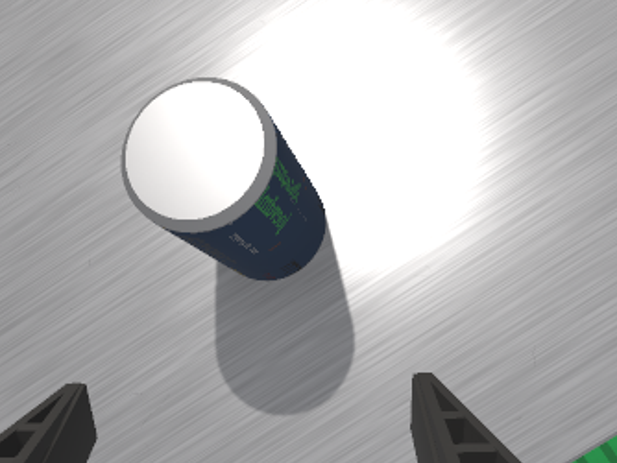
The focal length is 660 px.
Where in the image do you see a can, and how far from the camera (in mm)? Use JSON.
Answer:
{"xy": [222, 179], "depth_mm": 258}

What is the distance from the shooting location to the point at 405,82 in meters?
0.385

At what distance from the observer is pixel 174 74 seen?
417 millimetres

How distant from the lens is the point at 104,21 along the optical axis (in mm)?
437

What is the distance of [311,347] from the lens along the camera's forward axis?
0.358m

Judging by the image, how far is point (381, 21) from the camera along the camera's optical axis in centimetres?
39.7

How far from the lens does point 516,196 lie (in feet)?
1.169

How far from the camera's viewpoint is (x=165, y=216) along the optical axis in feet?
0.852

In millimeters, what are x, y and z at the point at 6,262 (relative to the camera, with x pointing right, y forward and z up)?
(-186, 409, -20)

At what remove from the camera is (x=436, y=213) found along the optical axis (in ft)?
1.190
